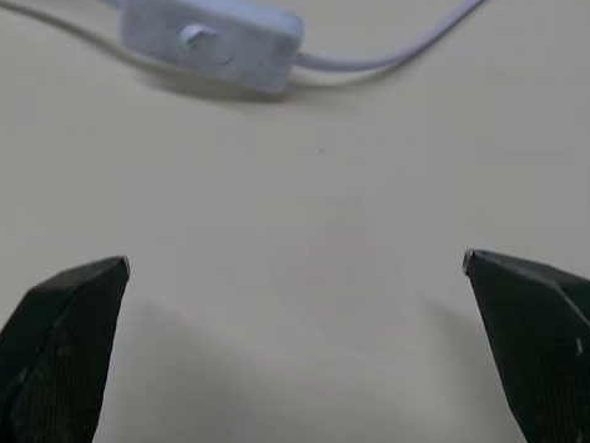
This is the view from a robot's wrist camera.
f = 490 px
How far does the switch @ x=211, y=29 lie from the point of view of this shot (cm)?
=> 15.7 centimeters
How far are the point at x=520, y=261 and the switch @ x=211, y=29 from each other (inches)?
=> 4.6 inches
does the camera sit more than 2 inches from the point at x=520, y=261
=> Yep
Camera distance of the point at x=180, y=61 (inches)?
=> 6.6 inches
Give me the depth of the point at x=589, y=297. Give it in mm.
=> 75 millimeters
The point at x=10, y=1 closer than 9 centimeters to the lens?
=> Nope
